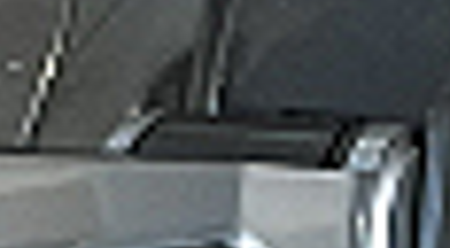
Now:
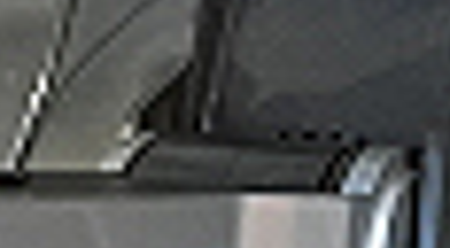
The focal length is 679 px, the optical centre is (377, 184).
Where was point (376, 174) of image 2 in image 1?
[379, 151]
